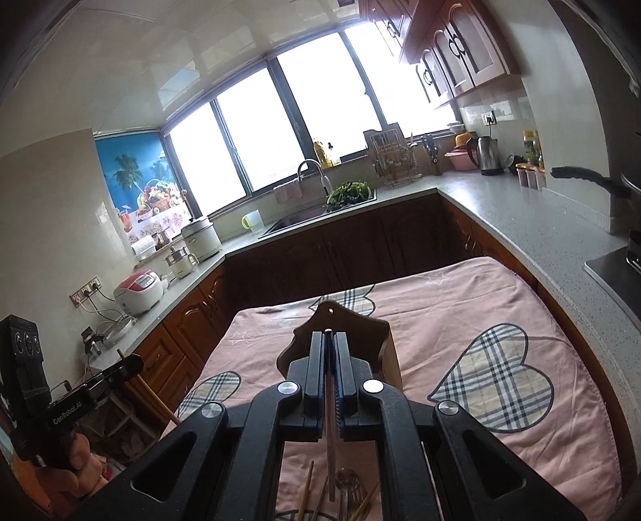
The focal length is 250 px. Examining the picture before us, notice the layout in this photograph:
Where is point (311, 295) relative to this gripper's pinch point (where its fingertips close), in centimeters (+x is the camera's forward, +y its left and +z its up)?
(153.6, 9.5, -10.4)

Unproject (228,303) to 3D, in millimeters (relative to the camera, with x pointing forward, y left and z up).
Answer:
(1566, 655, -194)

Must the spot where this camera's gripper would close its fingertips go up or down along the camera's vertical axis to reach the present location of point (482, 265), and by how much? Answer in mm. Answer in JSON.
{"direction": "up", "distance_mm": 60}

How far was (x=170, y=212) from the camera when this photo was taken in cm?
197.9

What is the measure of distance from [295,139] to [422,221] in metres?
1.323

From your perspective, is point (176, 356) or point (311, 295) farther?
point (311, 295)

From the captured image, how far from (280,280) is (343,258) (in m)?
0.463

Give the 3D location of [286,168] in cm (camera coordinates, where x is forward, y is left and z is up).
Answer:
(202.3, 34.6, 94.1)

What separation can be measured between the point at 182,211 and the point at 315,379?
260.9cm

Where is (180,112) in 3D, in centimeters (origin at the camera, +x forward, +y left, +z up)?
(177.7, 148.2, 166.2)

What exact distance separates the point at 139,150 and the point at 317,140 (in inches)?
67.33

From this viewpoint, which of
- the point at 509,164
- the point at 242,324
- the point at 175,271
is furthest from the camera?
the point at 175,271

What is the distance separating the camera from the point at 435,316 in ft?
1.533

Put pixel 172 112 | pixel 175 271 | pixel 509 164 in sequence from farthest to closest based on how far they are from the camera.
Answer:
pixel 172 112 → pixel 175 271 → pixel 509 164

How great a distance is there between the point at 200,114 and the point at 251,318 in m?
2.278

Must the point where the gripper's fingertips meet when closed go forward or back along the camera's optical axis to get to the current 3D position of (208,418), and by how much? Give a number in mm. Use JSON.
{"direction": "back", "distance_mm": 71}

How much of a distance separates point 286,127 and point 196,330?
1.743 meters

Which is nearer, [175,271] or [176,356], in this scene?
[176,356]

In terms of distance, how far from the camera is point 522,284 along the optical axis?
0.416 m

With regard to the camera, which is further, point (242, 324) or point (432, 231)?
point (432, 231)

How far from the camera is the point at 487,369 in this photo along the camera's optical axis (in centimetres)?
30.4

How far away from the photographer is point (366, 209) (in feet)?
4.333

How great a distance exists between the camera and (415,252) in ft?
4.552

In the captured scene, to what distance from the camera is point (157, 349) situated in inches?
38.21

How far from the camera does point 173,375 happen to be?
3.325 ft

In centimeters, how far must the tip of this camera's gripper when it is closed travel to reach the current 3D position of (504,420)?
29.8

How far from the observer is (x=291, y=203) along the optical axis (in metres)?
1.929
